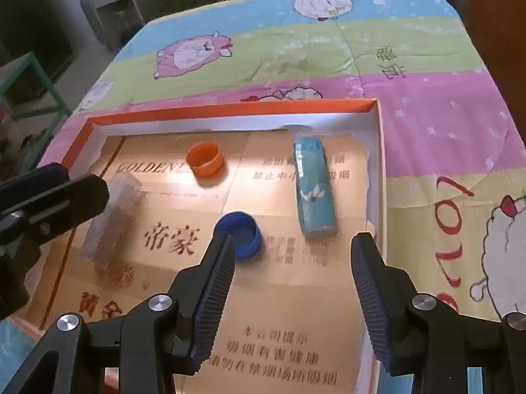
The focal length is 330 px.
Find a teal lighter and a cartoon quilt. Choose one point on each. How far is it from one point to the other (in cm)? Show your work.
Teal lighter: pixel (317, 217), depth ~ 20.1 cm
Cartoon quilt: pixel (472, 233), depth ~ 19.0 cm
Offset across the image ~ 10.5 cm
Depth offset = 20.1 - 19.0 = 1.1 cm
Total distance = sqrt(offset across the image**2 + depth offset**2) = sqrt(10.5**2 + 1.1**2) = 10.6 cm
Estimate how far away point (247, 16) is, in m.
0.46
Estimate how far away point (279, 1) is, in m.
0.47
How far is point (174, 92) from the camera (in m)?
0.35
